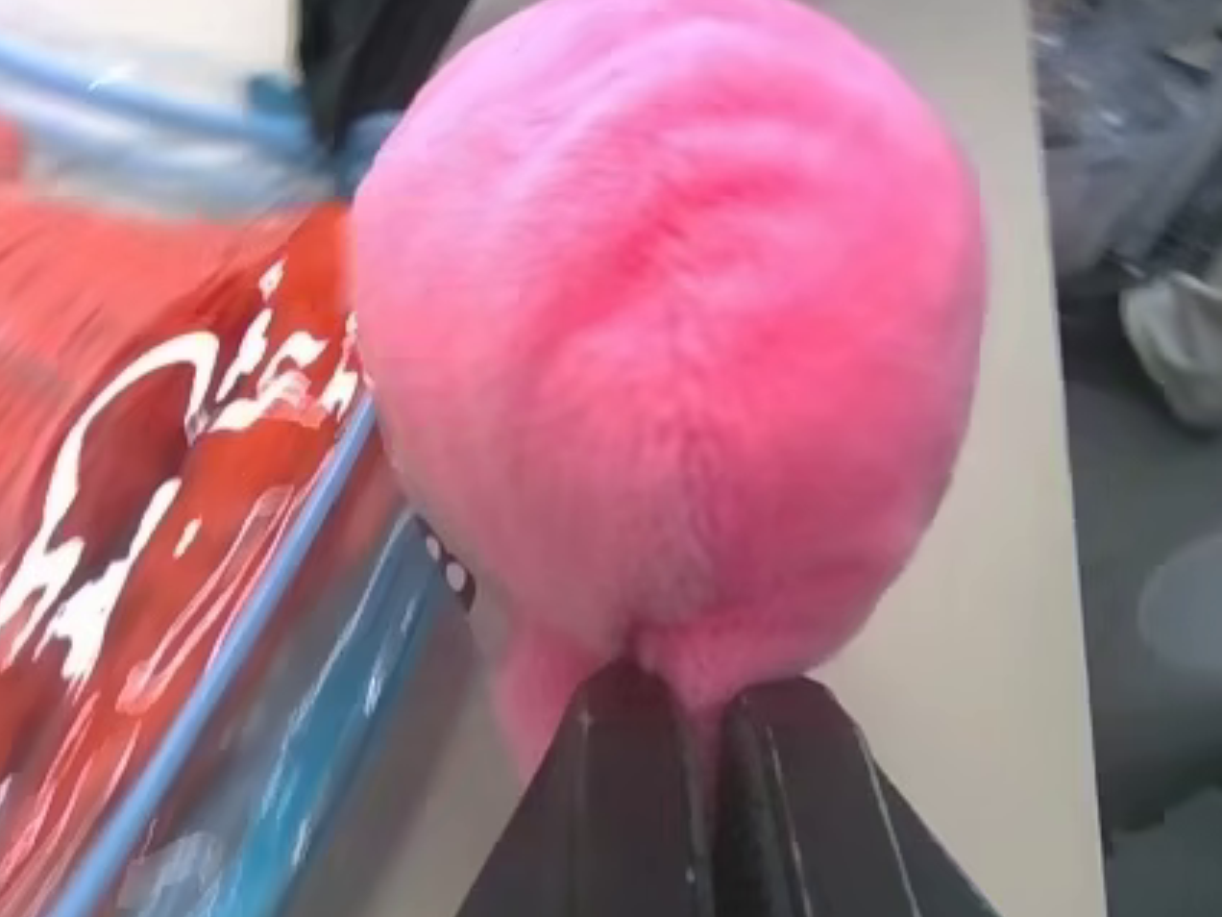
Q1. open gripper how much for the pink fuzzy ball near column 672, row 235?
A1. Around 2 in, I'd say.

